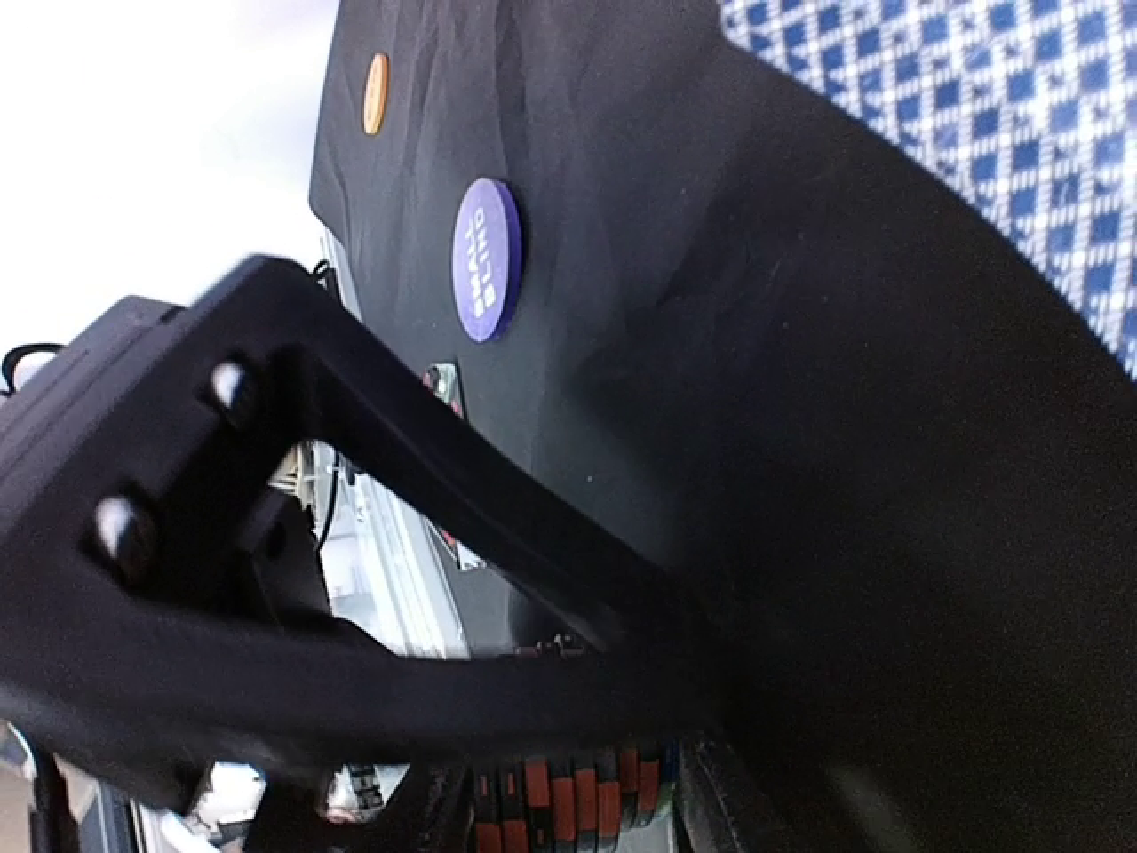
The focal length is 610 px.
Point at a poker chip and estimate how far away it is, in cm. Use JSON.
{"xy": [487, 226], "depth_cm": 15.7}
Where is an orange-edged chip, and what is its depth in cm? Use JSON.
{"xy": [381, 66], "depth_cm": 28.8}
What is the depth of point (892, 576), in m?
0.063
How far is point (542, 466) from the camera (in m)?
0.143
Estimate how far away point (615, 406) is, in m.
0.114
